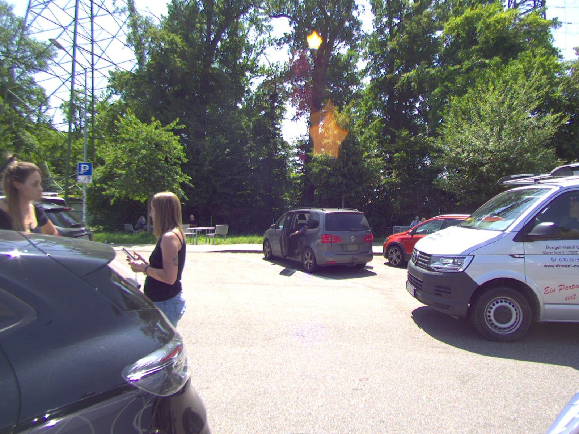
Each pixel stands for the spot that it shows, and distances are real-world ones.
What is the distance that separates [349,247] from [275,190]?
18826 millimetres

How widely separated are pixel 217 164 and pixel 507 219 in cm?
2395

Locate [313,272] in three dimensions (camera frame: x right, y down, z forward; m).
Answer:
(0.60, 1.34, 9.05)

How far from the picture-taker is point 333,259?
8.63 meters

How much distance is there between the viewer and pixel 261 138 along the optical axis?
26327 mm

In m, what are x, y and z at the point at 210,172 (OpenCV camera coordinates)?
(-5.91, -3.18, 27.03)

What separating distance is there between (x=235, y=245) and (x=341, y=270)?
698 cm

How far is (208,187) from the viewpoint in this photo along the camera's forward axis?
26.7m

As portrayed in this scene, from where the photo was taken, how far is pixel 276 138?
26.6m

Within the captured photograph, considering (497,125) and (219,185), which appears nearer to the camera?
(497,125)

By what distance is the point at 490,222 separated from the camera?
451 cm

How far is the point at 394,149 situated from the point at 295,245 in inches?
871

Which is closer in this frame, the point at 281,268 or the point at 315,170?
the point at 281,268

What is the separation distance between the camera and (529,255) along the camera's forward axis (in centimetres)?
414

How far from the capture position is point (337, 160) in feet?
57.5

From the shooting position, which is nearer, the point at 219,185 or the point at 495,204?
the point at 495,204

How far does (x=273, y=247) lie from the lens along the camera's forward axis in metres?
11.1

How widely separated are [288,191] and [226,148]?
591 cm

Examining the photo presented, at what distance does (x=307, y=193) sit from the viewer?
2960cm

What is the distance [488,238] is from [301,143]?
24.9m

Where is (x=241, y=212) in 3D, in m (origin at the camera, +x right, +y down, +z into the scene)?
(-3.80, -0.31, 28.73)

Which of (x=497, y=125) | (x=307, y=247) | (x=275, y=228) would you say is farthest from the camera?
(x=497, y=125)

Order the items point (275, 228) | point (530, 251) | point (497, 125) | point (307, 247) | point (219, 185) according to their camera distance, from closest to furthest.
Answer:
point (530, 251) → point (307, 247) → point (275, 228) → point (497, 125) → point (219, 185)
